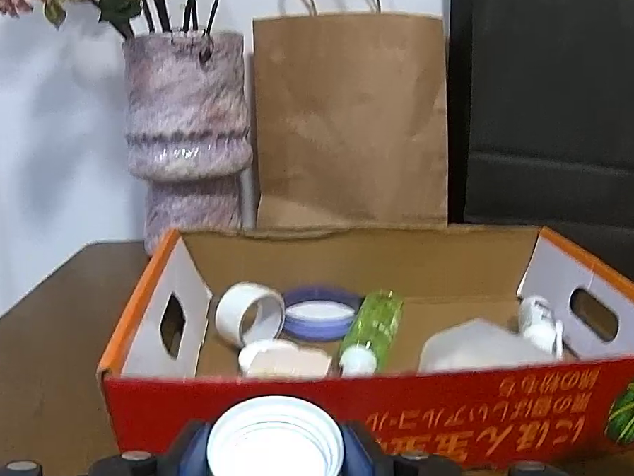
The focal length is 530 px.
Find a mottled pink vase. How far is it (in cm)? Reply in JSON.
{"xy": [188, 113], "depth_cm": 47.4}
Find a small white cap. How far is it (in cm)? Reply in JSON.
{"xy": [357, 356], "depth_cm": 32.5}
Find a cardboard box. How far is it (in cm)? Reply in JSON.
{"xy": [423, 269], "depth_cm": 44.9}
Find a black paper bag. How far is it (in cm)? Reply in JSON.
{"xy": [565, 71], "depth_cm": 43.4}
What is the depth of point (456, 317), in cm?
43.3
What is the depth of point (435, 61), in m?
0.495
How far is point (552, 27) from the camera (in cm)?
41.9
